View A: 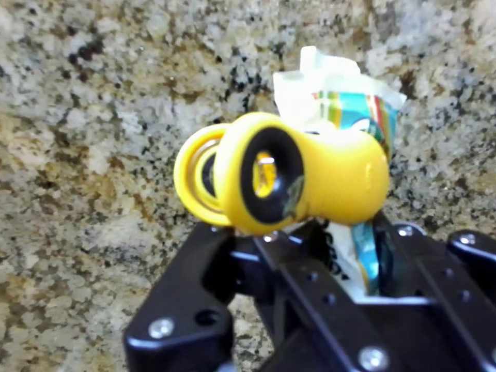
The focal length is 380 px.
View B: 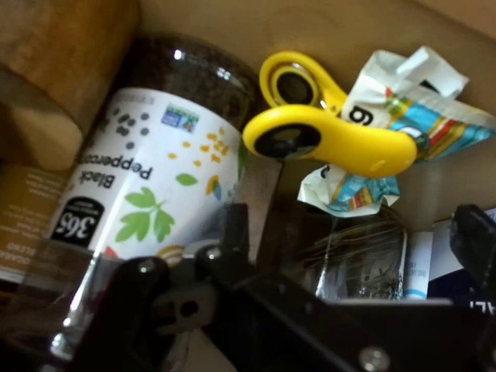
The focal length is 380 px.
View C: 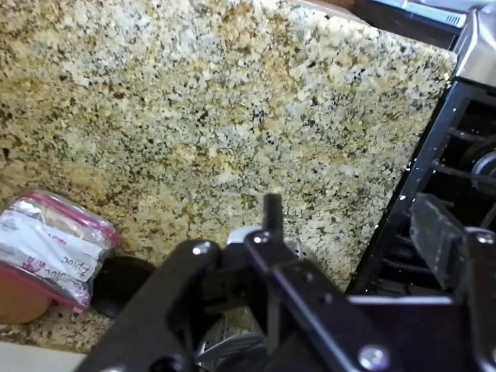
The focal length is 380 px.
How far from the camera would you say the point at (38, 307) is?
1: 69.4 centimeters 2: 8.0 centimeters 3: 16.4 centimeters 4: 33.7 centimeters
1: 69.4 centimeters
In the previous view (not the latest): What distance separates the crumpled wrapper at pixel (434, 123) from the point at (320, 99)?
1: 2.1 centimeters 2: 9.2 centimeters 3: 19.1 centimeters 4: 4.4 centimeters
4: 4.4 centimeters
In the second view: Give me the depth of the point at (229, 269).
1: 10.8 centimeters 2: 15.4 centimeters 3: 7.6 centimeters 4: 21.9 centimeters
1: 10.8 centimeters
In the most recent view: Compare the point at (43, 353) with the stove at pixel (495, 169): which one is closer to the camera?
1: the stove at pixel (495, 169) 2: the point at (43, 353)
1: the stove at pixel (495, 169)
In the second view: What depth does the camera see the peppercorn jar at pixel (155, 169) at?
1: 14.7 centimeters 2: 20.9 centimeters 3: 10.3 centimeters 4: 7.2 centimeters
1: 14.7 centimeters
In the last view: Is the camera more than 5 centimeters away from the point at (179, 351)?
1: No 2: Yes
2: Yes
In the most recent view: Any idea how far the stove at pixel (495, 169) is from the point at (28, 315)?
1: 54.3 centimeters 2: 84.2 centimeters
2: 84.2 centimeters
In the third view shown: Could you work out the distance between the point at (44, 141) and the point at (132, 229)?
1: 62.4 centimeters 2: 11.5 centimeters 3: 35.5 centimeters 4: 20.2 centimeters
4: 20.2 centimeters
